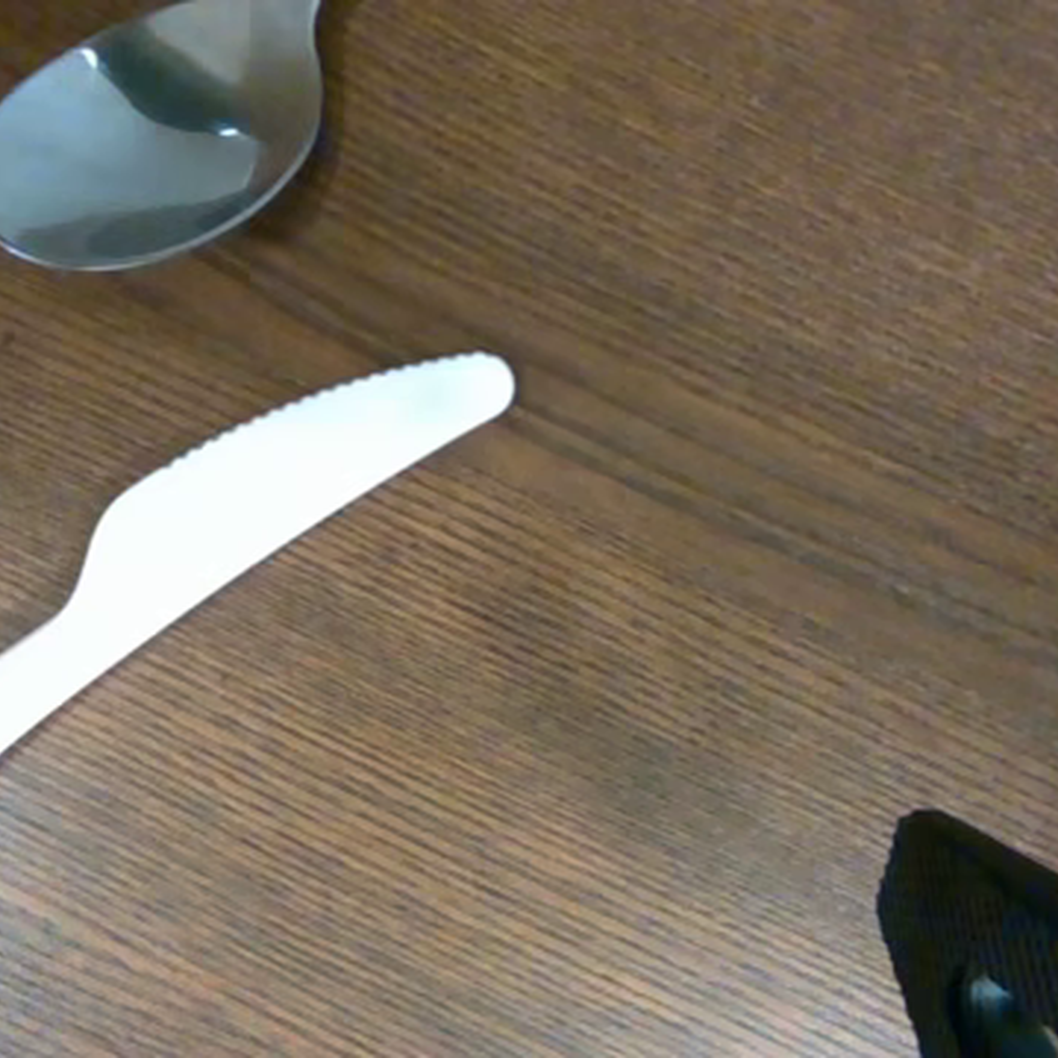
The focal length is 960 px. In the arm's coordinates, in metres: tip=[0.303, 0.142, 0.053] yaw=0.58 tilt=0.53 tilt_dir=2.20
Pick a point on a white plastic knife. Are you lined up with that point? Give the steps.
White plastic knife: at (245, 495)
Where the gripper would land: (446, 761)
Gap right in the picture ≈ -0.034 m
Gap up in the picture ≈ 0.044 m
Picture right, in the arm's axes = (cos(yaw), sin(yaw)) = (cos(0.58), sin(0.58)) = (0.836, 0.548)
Picture up, in the arm's axes = (-sin(yaw), cos(yaw)) = (-0.548, 0.836)
Move = gap right · picture right + gap up · picture up = -0.034 · (0.836, 0.548) + 0.044 · (-0.548, 0.836) = (-0.053, 0.018) m
New position = tip + move = (0.303, 0.142) + (-0.053, 0.018) = (0.250, 0.160) m
Distance to move = √((-0.053)² + 0.018²) = 0.056 m
Lined up (within 0.02 m)? 0.056 ≥ 0.02, so no
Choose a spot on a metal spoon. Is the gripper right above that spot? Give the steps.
Metal spoon: at (148, 142)
Where the gripper would land: (446, 761)
Gap right in the picture ≈ -0.048 m
Gap up in the picture ≈ 0.098 m
Picture right, in the arm's axes = (cos(yaw), sin(yaw)) = (cos(0.58), sin(0.58)) = (0.836, 0.548)
Picture up, in the arm's axes = (-sin(yaw), cos(yaw)) = (-0.548, 0.836)
Move = gap right · picture right + gap up · picture up = -0.048 · (0.836, 0.548) + 0.098 · (-0.548, 0.836) = (-0.094, 0.056) m
New position = tip + move = (0.303, 0.142) + (-0.094, 0.056) = (0.209, 0.198) m
Distance to move = √((-0.094)² + 0.056²) = 0.109 m
Lined up (within 0.02 m)? 0.109 ≥ 0.02, so no
